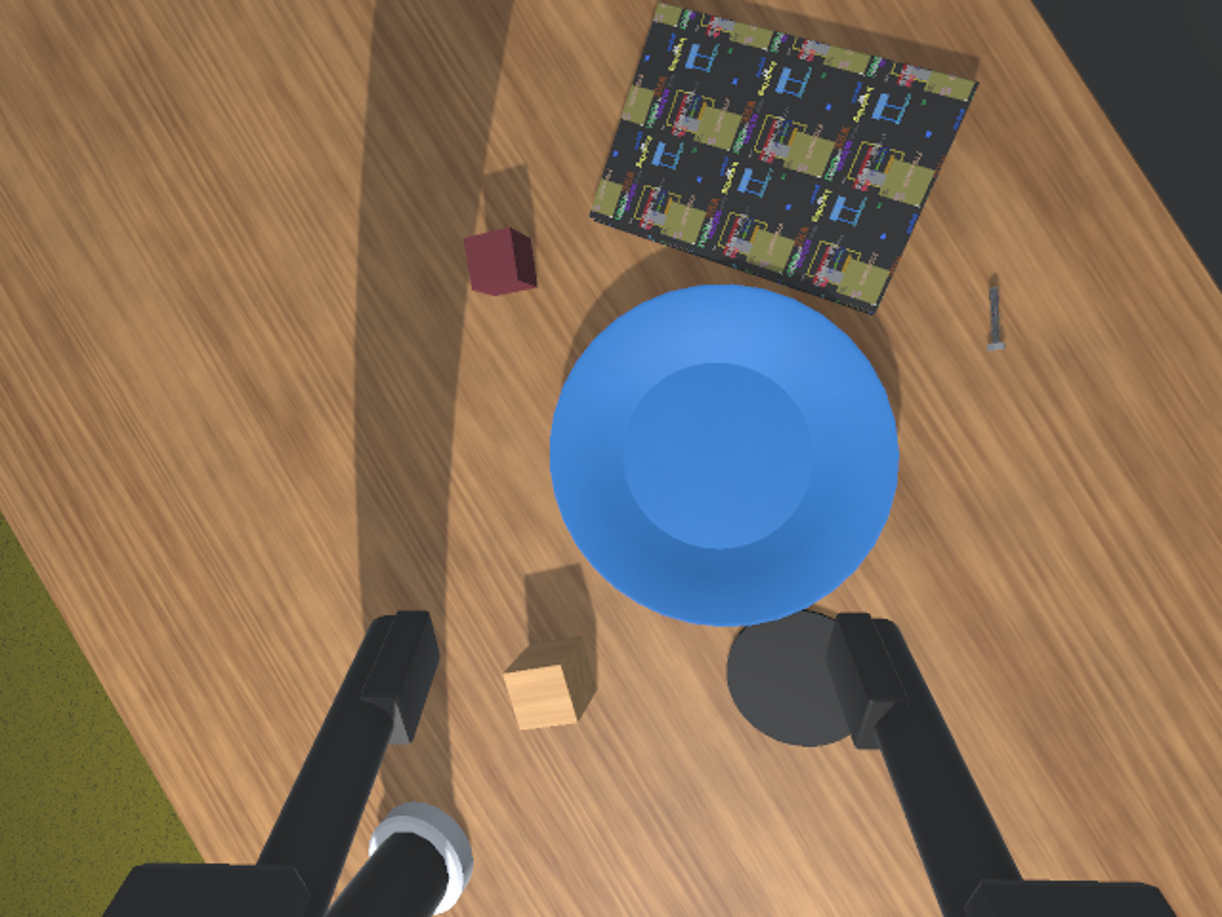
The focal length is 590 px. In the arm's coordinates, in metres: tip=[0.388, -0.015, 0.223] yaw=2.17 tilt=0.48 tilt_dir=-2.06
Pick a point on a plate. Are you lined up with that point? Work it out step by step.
Plate: pixel (724, 455)
Going straight down, the gripper lands at: (731, 456)
Error right in the image ≈ -0.004 m
Error up in the image ≈ 0.001 m
Image right, in the arm's axes = (cos(yaw), sin(yaw)) = (cos(2.17), sin(2.17)) = (-0.564, 0.826)
Image up, in the arm's axes = (-sin(yaw), cos(yaw)) = (-0.826, -0.564)
Move = error right × image right + error up × image up = -0.004 × (-0.564, 0.826) + 0.001 × (-0.826, -0.564) = (0.001, -0.004) m
Target = tip + move = (0.388, -0.015) + (0.001, -0.004) = (0.389, -0.019) m
Distance to move = √(0.001² + (-0.004)²) = 0.004 m
Lined up (within 0.02 m)? 0.004 < 0.02, so yes
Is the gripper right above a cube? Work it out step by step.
Cube: pixel (501, 262)
Going straight down, the gripper lands at: (731, 456)
Error right in the image ≈ -0.148 m
Error up in the image ≈ 0.128 m
Image right, in the arm's axes = (cos(yaw), sin(yaw)) = (cos(2.17), sin(2.17)) = (-0.564, 0.826)
Image up, in the arm's axes = (-sin(yaw), cos(yaw)) = (-0.826, -0.564)
Move = error right × image right + error up × image up = -0.148 × (-0.564, 0.826) + 0.128 × (-0.826, -0.564) = (-0.022, -0.194) m
Target = tip + move = (0.388, -0.015) + (-0.022, -0.194) = (0.366, -0.209) m
Distance to move = √((-0.022)² + (-0.194)²) = 0.195 m
Lined up (within 0.02 m)? 0.195 ≥ 0.02, so no
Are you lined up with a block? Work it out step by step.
Block: pixel (550, 682)
Going straight down, the gripper lands at: (731, 456)
Error right in the image ≈ -0.115 m
Error up in the image ≈ -0.153 m
Image right, in the arm's axes = (cos(yaw), sin(yaw)) = (cos(2.17), sin(2.17)) = (-0.564, 0.826)
Image up, in the arm's axes = (-sin(yaw), cos(yaw)) = (-0.826, -0.564)
Move = error right × image right + error up × image up = -0.115 × (-0.564, 0.826) + (-0.153) × (-0.826, -0.564) = (0.191, -0.009) m
Target = tip + move = (0.388, -0.015) + (0.191, -0.009) = (0.579, -0.024) m
Distance to move = √(0.191² + (-0.009)²) = 0.191 m
Lined up (within 0.02 m)? 0.191 ≥ 0.02, so no
